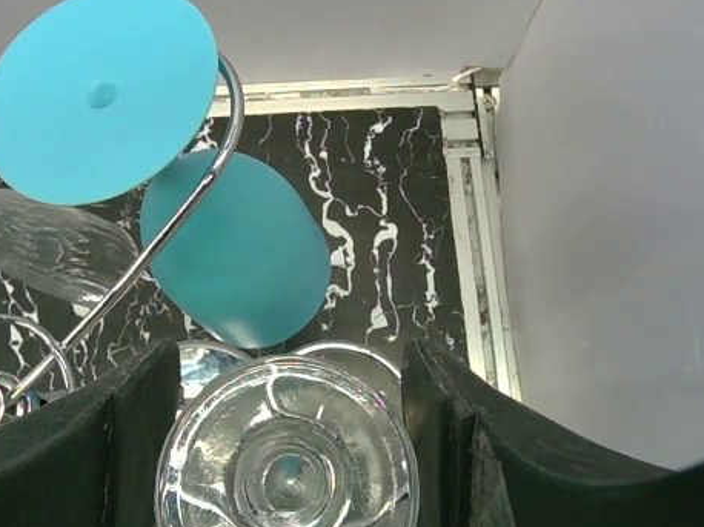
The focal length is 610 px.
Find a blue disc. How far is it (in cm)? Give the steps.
Location: (100, 92)
Edge pixels: (8, 184), (189, 3)
Size in the image = √((189 - 8)² + (184 - 3)²) = 256 px
Actual size ≈ 7.5 cm
Distance from the camera = focal length × actual size / size in the image = 610 × 7.5 / 256 = 17.9 cm
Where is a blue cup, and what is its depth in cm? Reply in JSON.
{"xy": [243, 268], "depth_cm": 25.1}
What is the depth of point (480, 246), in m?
0.534
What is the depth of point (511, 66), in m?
0.555
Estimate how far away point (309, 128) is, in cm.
55.1
